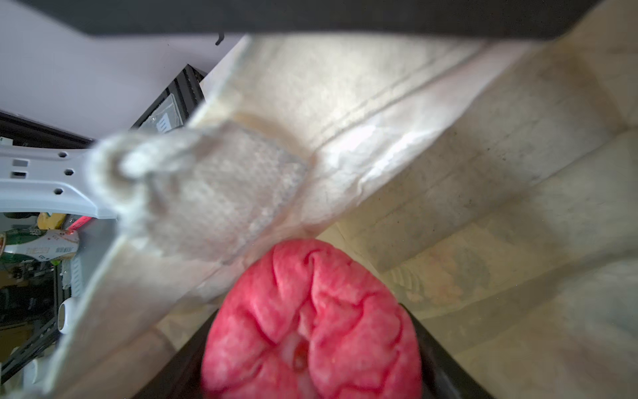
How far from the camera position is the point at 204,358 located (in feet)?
0.225

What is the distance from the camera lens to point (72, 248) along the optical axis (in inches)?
20.44

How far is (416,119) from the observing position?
2.02 inches

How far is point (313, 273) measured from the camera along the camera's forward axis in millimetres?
70

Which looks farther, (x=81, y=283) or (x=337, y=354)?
(x=81, y=283)

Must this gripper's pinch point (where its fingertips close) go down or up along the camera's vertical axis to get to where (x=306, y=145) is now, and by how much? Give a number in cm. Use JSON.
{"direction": "up", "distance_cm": 6.1}

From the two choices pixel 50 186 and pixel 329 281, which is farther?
pixel 50 186

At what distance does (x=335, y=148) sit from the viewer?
0.057m

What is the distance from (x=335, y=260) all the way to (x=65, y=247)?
28.30 inches

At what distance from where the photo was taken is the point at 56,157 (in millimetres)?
208

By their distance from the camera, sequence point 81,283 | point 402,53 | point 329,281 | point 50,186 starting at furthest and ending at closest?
1. point 81,283
2. point 50,186
3. point 329,281
4. point 402,53

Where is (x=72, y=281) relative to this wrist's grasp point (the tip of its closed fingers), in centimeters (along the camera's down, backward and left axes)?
(14.8, -42.0, 54.9)

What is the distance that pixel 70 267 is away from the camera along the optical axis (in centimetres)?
53.0

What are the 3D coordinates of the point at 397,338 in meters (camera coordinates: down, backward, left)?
(0.038, -0.061, -0.023)

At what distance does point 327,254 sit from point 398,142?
0.040 meters

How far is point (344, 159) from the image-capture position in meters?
0.061

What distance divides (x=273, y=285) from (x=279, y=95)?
0.170 feet

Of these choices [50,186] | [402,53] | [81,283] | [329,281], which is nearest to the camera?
[402,53]

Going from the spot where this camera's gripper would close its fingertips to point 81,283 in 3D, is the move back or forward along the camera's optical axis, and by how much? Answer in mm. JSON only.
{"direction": "forward", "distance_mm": 405}

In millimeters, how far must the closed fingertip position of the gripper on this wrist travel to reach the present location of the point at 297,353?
34

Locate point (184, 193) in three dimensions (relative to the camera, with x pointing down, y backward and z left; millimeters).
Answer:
(1, -49, 28)

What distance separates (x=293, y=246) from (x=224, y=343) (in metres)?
0.032

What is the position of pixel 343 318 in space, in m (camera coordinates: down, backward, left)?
(0.032, -0.060, -0.009)

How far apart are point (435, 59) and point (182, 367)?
9.6cm

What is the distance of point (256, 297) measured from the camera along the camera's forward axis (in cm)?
6.8

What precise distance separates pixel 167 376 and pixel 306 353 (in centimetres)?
3.9

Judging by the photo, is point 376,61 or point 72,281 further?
point 72,281
